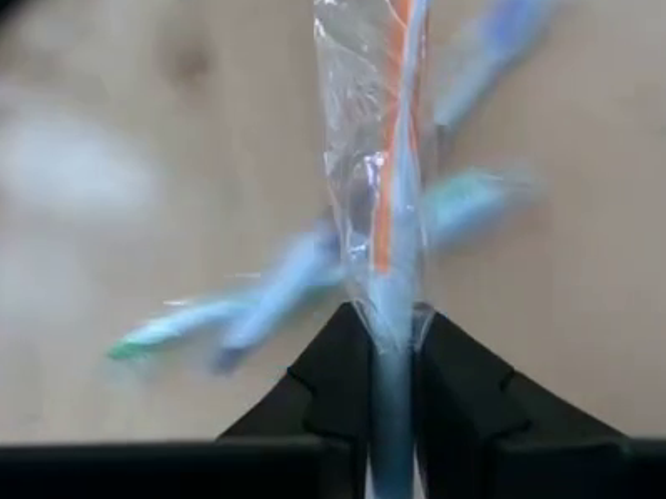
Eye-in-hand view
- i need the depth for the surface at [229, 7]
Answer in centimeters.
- The range from the camera to the surface at [229, 7] is 30.0 cm.
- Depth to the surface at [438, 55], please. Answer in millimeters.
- The surface at [438, 55] lies at roughly 216 mm from the camera.
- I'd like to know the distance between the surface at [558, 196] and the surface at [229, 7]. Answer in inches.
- The Euclidean distance from the surface at [558, 196] to the surface at [229, 7] measures 8.5 in.
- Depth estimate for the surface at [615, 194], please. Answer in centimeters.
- Looking through the camera, the surface at [615, 194] is about 16.5 cm away.
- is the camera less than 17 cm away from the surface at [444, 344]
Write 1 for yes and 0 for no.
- 1
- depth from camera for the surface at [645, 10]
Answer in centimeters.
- The z-distance from the camera to the surface at [645, 10] is 17.8 cm.
